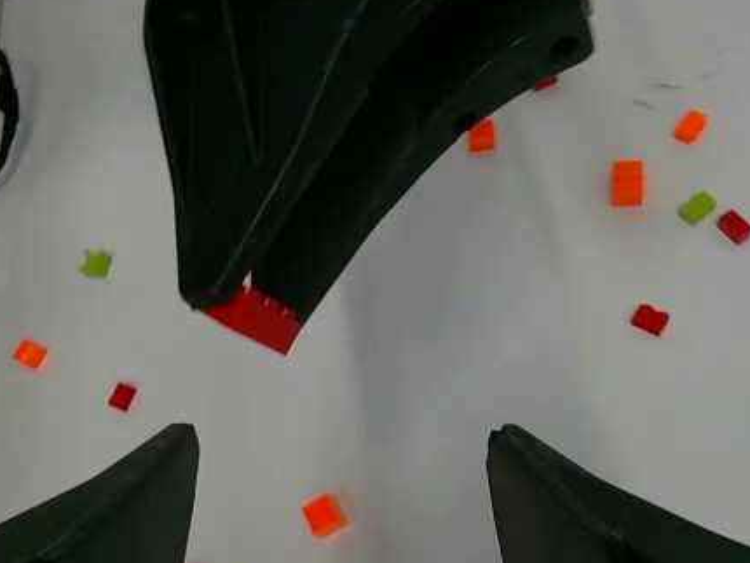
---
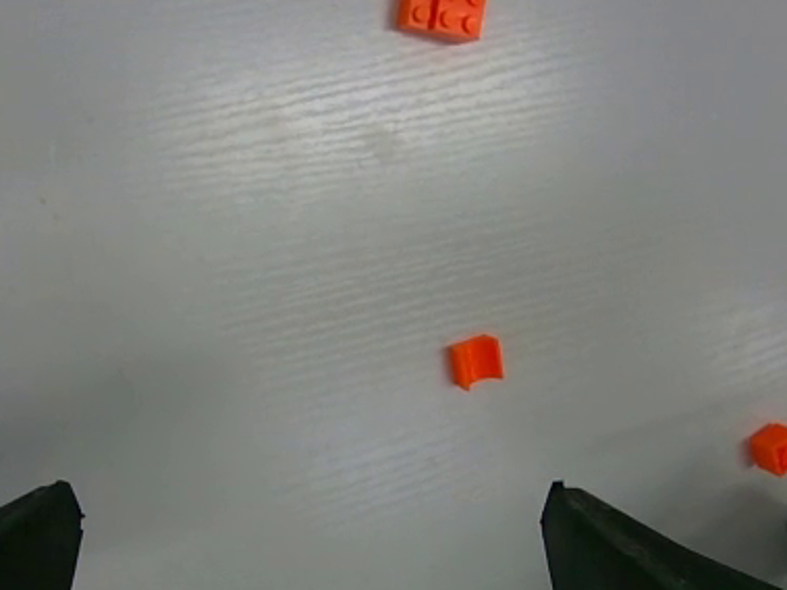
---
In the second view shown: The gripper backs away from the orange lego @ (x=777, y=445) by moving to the left.
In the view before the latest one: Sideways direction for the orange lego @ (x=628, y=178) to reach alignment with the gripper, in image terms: left.
